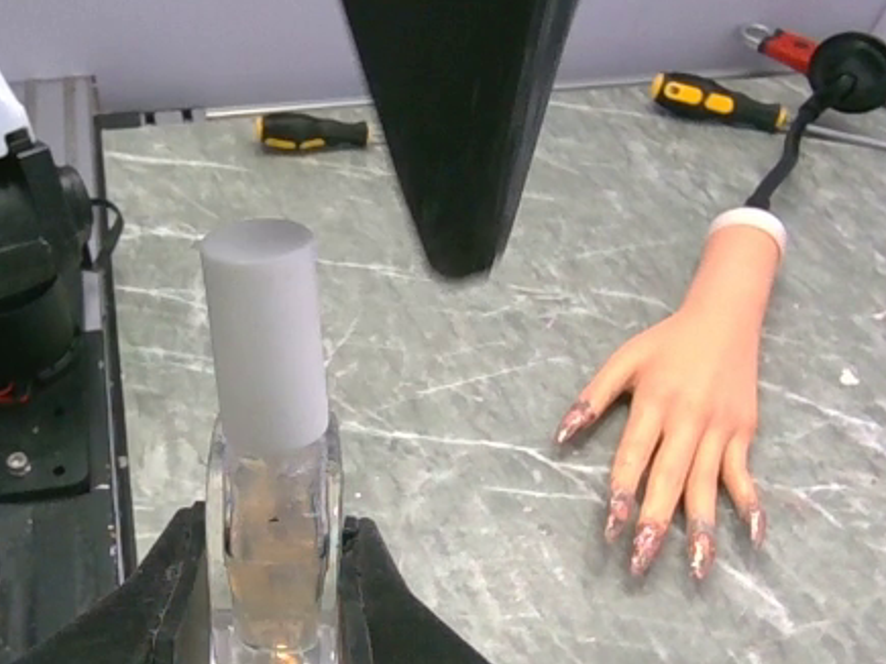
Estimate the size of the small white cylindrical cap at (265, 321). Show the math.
Physical size ≈ 3.2 cm
Endpoints: (255, 221), (279, 450)
Size in the image = √((279 − 255)² + (450 − 221)²) = 230 px
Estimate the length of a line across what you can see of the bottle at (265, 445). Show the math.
Physical size ≈ 1.8 cm
Endpoints: (213, 446), (337, 444)
Size in the image = √((337 − 213)² + (446 − 444)²) = 124 px
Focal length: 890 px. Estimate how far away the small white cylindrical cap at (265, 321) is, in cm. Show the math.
Distance from the camera = focal length × physical size ÷ size in the image = 890 × 3.2 ÷ 230 = 12.4 cm
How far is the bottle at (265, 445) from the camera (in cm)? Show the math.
Distance from the camera = focal length × physical size ÷ size in the image = 890 × 1.8 ÷ 124 = 12.9 cm
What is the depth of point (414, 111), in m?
0.135
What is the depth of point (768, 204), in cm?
59.5
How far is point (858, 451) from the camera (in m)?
0.500
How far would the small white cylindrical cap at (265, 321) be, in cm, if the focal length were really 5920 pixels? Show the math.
Distance from the camera = focal length × physical size ÷ size in the image = 5920 × 3.2 ÷ 230 = 82.4 cm
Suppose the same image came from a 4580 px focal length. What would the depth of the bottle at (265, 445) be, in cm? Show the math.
Distance from the camera = focal length × physical size ÷ size in the image = 4580 × 1.8 ÷ 124 = 66.5 cm
